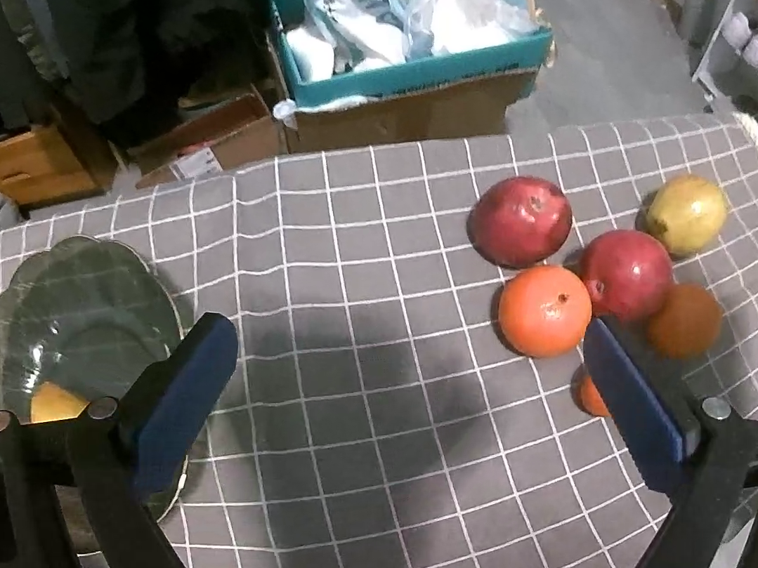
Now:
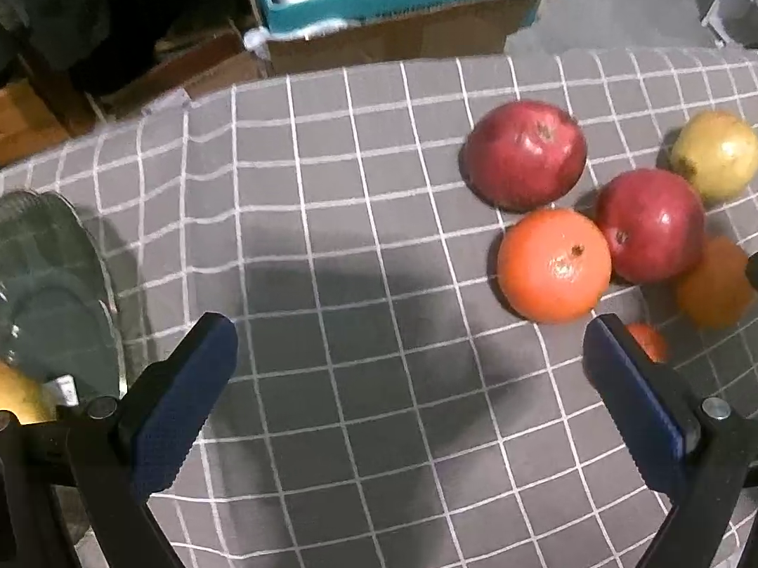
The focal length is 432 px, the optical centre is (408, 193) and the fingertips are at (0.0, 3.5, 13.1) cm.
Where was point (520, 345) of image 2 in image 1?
[517, 376]
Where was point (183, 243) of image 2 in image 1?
[238, 292]
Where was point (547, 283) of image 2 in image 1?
[538, 323]
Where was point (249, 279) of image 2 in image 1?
[296, 322]
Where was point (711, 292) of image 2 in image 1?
[678, 330]
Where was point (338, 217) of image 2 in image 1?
[368, 272]
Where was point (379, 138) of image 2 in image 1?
[401, 207]
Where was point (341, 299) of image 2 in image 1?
[372, 339]
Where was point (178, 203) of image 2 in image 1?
[232, 257]
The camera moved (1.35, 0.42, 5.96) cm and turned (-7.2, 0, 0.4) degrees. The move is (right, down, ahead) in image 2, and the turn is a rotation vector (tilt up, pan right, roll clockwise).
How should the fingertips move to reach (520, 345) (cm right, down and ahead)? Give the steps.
In image 1: (517, 376)
Lens distortion: too large to triangulate
Depth by eye: about 23.8 cm
Right of the camera: about 6.6 cm
Down from the camera: about 9.0 cm
Offset = (right, down, depth) - fingertips = (6.6, 9.0, 23.8) - (0.0, 3.5, 13.1) = (6.6, 5.5, 10.7) cm
Between the fingers? no
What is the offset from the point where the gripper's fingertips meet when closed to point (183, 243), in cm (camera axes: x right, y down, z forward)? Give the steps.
In image 1: (238, 292)
Lens distortion: too large to triangulate
Depth by eye: about 23.3 cm
Right of the camera: about -13.5 cm
Down from the camera: about 3.1 cm
Offset = (right, down, depth) - fingertips = (-13.5, 3.1, 23.3) - (0.0, 3.5, 13.1) = (-13.5, -0.4, 10.2) cm
Between the fingers? no
